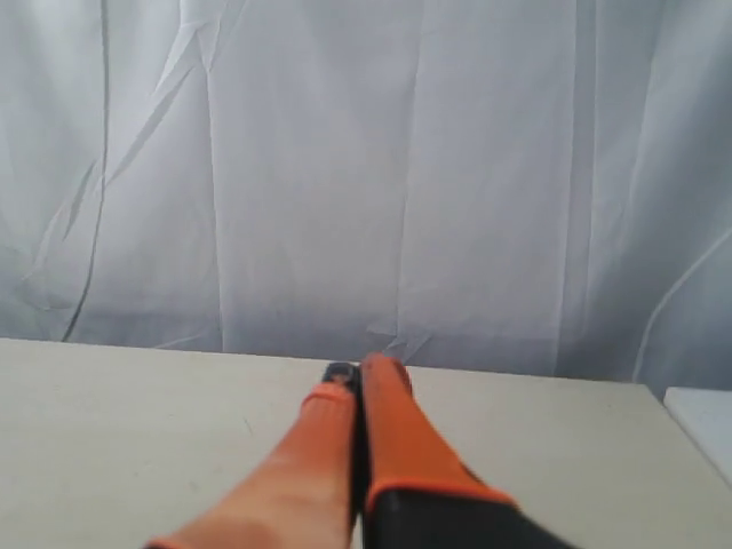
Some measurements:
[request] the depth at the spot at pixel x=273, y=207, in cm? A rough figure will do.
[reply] I'd say 72 cm.
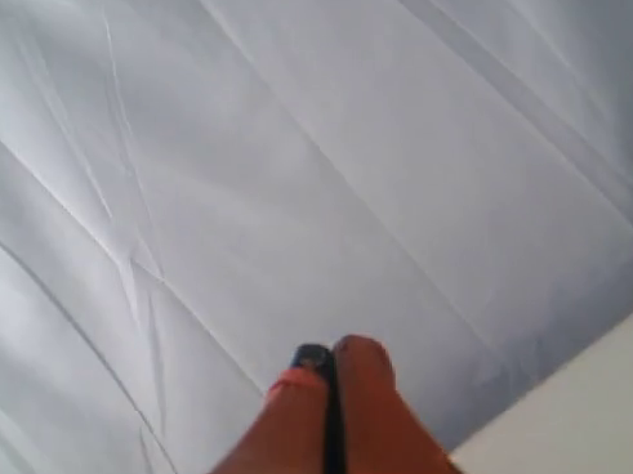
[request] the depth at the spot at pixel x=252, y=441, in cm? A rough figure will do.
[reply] I'd say 8 cm.
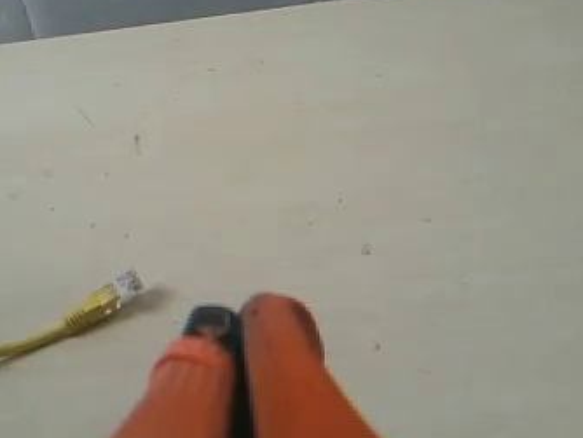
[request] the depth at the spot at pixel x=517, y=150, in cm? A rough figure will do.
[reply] I'd say 48 cm.
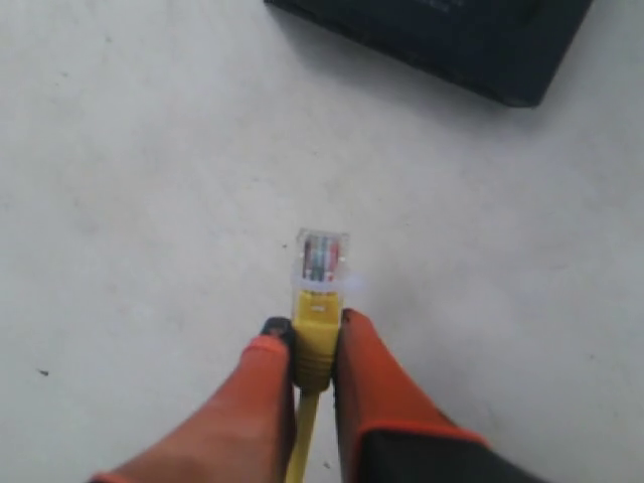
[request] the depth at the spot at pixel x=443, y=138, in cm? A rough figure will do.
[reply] I'd say 15 cm.
